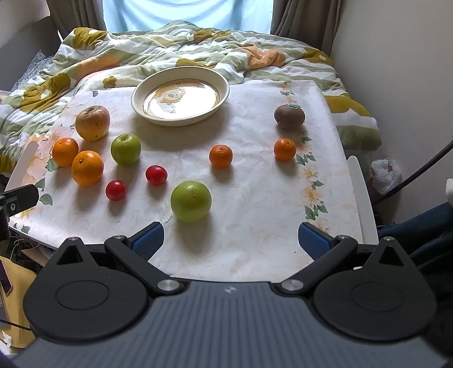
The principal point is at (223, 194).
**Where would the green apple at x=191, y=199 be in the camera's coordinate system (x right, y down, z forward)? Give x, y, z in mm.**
-45, 31, 249

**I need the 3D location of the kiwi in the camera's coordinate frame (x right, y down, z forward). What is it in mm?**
110, -102, 358

